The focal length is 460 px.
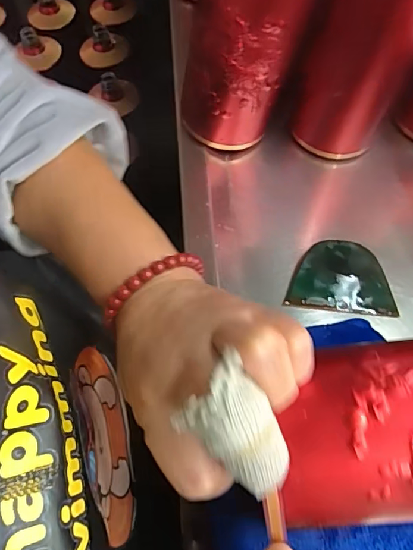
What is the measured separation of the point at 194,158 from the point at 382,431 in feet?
0.991

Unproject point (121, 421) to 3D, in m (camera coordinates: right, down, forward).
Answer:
(-0.062, 0.106, 0.331)

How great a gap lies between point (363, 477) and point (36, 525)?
0.137m

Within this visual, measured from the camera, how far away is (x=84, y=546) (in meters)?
0.204

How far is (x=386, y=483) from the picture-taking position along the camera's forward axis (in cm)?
19.0

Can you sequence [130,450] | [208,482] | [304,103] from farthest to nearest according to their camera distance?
[304,103] → [130,450] → [208,482]

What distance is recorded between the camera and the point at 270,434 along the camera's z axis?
0.167 metres

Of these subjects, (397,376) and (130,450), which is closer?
(397,376)

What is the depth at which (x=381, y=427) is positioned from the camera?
192 millimetres

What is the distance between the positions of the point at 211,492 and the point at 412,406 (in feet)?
0.301

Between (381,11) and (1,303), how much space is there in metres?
0.318

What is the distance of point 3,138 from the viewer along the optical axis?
258 mm

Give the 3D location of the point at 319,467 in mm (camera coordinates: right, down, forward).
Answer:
(48, 82, 196)

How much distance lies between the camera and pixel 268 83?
352 millimetres

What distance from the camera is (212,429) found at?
15.9 centimetres

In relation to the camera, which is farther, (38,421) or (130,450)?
(130,450)

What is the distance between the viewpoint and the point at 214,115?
376 millimetres

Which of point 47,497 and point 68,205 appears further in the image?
point 68,205

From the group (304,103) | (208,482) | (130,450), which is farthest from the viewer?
(304,103)

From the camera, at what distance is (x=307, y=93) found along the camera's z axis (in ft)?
1.284

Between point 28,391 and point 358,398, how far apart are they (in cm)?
14.3

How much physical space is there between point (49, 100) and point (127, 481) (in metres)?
0.255

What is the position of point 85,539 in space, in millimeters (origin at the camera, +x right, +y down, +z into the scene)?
(-55, 120, 206)
